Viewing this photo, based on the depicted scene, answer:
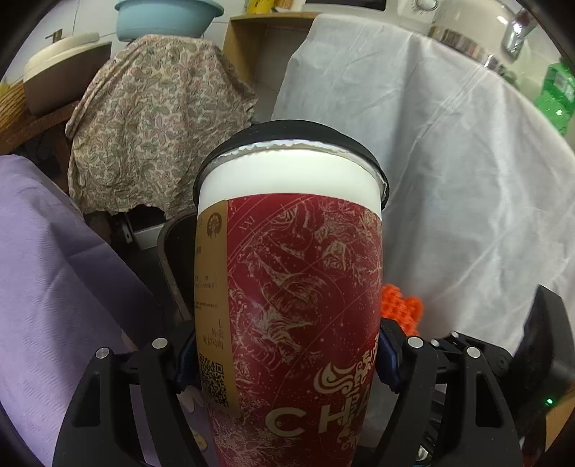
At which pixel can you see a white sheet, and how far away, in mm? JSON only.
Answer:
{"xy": [449, 180], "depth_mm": 189}

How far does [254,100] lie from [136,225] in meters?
0.637

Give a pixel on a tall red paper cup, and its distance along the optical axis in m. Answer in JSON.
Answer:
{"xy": [291, 305], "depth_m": 0.062}

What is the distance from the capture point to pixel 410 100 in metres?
0.213

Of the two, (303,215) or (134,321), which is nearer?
(303,215)

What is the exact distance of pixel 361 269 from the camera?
0.072m

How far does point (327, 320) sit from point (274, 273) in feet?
0.071

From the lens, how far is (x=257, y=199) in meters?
0.067

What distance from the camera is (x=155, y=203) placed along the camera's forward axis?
60.1 centimetres

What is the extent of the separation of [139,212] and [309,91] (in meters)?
0.709

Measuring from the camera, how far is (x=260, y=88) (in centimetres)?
84.9

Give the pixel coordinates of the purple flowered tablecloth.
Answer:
(54, 287)

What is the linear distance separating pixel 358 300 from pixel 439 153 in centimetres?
22.8

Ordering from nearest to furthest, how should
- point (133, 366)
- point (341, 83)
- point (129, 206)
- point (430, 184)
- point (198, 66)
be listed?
point (133, 366), point (430, 184), point (341, 83), point (198, 66), point (129, 206)

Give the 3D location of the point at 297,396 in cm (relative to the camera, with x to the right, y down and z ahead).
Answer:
(0.3, 4.9, 5.7)

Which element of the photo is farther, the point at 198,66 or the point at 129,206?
the point at 129,206

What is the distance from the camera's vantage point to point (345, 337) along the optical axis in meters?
0.065

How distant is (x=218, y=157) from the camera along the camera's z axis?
0.254ft

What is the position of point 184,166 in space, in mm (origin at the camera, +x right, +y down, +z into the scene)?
(-296, -215, 558)

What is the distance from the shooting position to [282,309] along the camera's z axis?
2.42 inches
